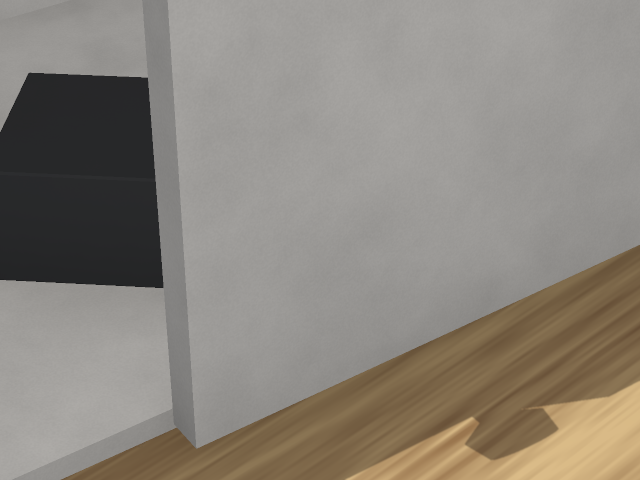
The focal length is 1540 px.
Pixel (593, 259) or pixel (524, 43), which one's closer?
Answer:
pixel (524, 43)
If you measured from the camera, would pixel (308, 7) or pixel (91, 160) be closer?
Answer:
pixel (308, 7)
When you look at this picture and think about how far things are from the camera, which would you say is nearer, pixel (613, 359) or pixel (389, 53)?
Answer:
pixel (389, 53)
Say the depth of pixel (439, 90). [inches]
Answer:
roughly 18.6 inches
need distance pixel (613, 359) to pixel (91, 160)
[inches]
Answer:
roughly 7.5 inches
How far off is pixel (593, 259) from pixel (389, 53) (inches)?
Answer:
roughly 5.9 inches
